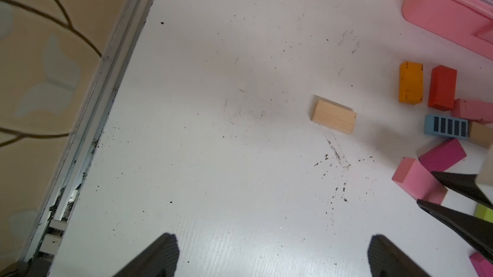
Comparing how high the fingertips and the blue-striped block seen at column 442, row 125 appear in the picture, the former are lower.
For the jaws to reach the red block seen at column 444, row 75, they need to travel 25.7cm right, 2.4cm up and 24.1cm forward.
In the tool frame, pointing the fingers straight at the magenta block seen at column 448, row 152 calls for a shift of 24.9cm right and 6.5cm down.
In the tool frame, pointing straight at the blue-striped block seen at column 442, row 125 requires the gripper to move down.
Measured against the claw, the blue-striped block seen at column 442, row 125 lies right.
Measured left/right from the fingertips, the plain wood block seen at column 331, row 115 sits 8.0cm right.
